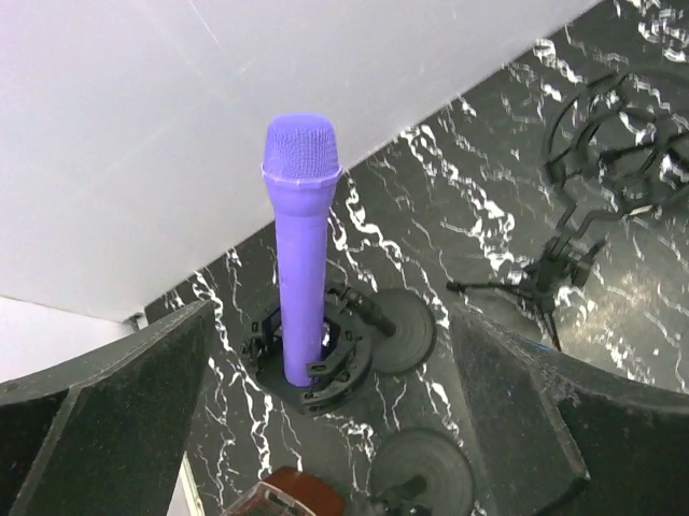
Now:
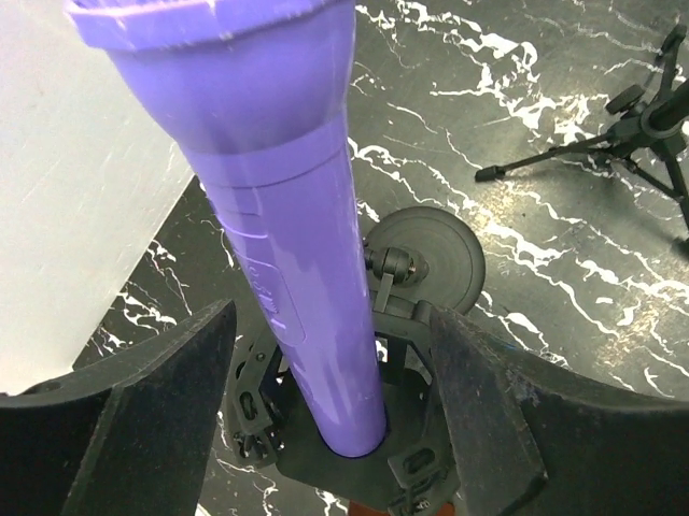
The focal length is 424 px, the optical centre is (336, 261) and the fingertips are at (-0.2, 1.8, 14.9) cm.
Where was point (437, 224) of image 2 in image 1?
[412, 306]
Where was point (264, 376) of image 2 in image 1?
[266, 318]
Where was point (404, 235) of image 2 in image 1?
[388, 304]
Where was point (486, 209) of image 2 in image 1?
[445, 308]
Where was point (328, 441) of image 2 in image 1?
[287, 375]
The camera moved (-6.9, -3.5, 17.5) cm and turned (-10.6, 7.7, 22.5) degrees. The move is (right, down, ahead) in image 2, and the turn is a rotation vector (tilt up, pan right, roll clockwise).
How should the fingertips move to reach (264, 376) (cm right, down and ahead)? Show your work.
Match in image 1: (266, 318)
Lens distortion: small
Without the rotation = (266, 318) rotated by (10.6, -7.7, -22.5) degrees = (221, 276)
Parallax in y = 276 - 376 = -100 px
Pixels from centre = 276 - 261 = 15 px
Depth = (focal length * move down - pixels from centre * move ahead) / parallax = (424 * (-3.5) - 15 * 17.5) / (-100) = (-1484 - 262.5) / (-100) = -1746.5 / (-100) = 17.5 cm
Right of the camera = (x - centre x) * depth / focal length = (264 - 336) * 17.5 / 424 = -3.0 cm
Down from the camera = (y - centre y) * depth / focal length = (376 - 261) * 17.5 / 424 = 4.7 cm
From the fingertips = (right, down, depth) - fingertips = (-3.0, 4.7, 17.5) - (-0.2, 1.8, 14.9) = (-2.8, 2.9, 2.6) cm
If I closed now, would that point be between the fingertips? no
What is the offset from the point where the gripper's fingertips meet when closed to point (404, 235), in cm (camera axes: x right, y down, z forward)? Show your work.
Match in image 1: (388, 304)
Lens distortion: small
Without the rotation = (388, 304) rotated by (10.6, -7.7, -22.5) degrees = (329, 215)
Parallax in x = 329 - 404 = -75 px
Pixels from centre = 329 - 336 = -7 px
Depth = (focal length * move right - pixels from centre * move ahead) / parallax = (424 * (-6.9) - (-7) * 17.5) / (-75) = (-2925.6 - (-122.5)) / (-75) = -2803.1 / (-75) = 37.4 cm
Right of the camera = (x - centre x) * depth / focal length = (404 - 336) * 37.4 / 424 = 6.0 cm
Down from the camera = (y - centre y) * depth / focal length = (235 - 261) * 37.4 / 424 = -2.3 cm
From the fingertips = (right, down, depth) - fingertips = (6.0, -2.3, 37.4) - (-0.2, 1.8, 14.9) = (6.2, -4.1, 22.5) cm
If I closed now, would that point be between the fingertips? no
